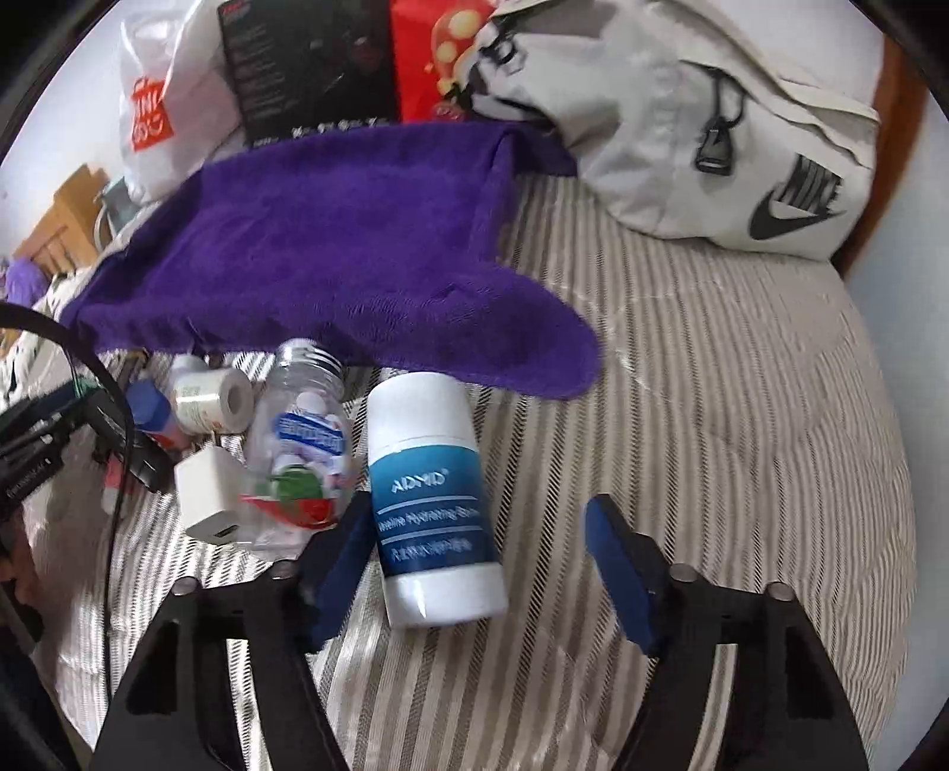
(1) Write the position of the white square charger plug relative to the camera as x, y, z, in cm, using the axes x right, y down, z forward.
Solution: (-9.9, 3.3, 10.0)
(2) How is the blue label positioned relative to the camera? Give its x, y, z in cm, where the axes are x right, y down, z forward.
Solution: (-1.3, 2.6, 9.6)
